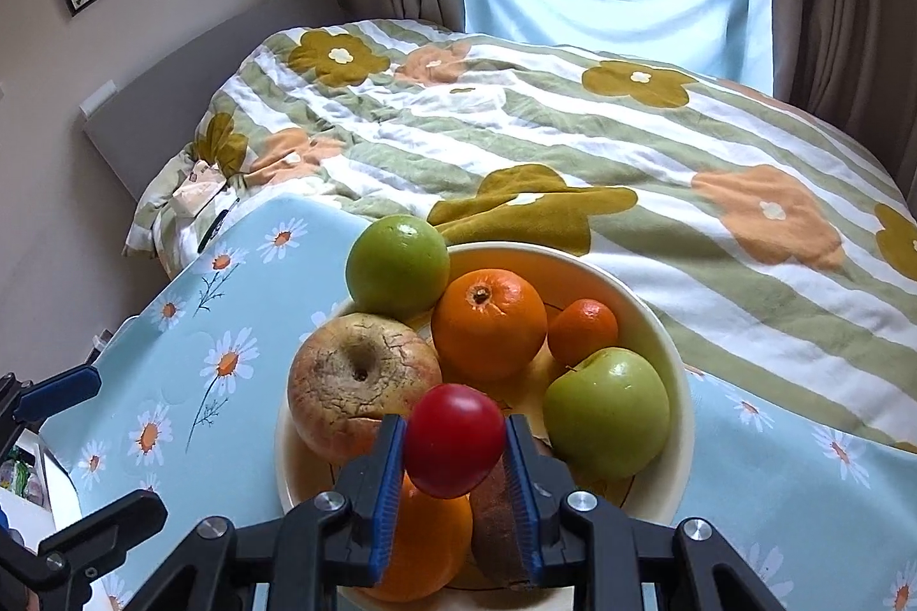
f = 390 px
Were the red tomato at pixel x=455, y=438 and the small orange mandarin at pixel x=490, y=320 placed side by side, the wider one would be the small orange mandarin.
Toward the red tomato at pixel x=455, y=438, the small orange mandarin at pixel x=490, y=320 needs a camera-frame move of 0.7 inches left, 1.4 inches down and 2.7 inches back.
The vertical direction in the picture that takes the red tomato at pixel x=455, y=438 to the bowl at pixel x=473, y=608 is down.
